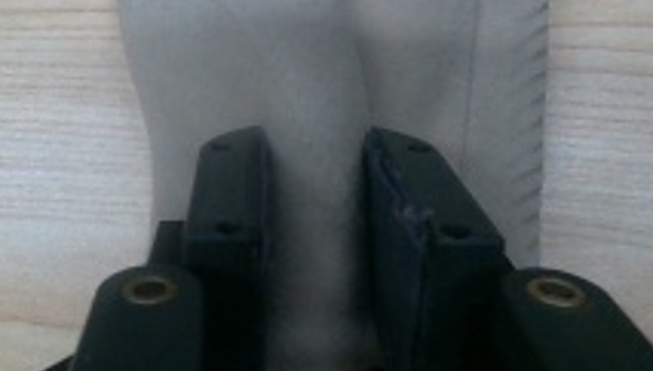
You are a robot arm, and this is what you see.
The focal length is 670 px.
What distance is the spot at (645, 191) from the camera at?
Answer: ~12.1 cm
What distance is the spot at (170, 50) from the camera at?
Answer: ~10.4 cm
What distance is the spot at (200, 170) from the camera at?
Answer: ~8.6 cm
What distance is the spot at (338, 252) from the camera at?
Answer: ~9.4 cm
